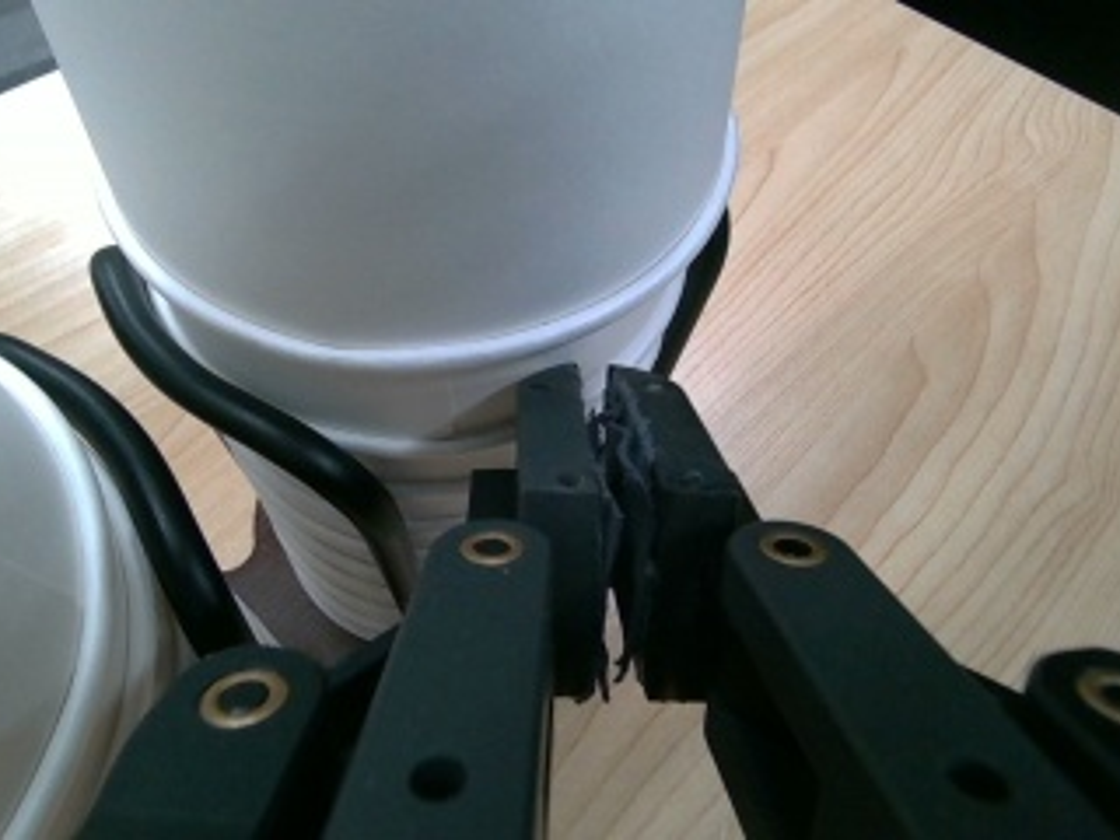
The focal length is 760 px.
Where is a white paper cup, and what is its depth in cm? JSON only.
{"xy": [411, 169], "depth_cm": 7.6}
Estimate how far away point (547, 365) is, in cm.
9.3
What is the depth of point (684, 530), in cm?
7.7
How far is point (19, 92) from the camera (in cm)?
32.3
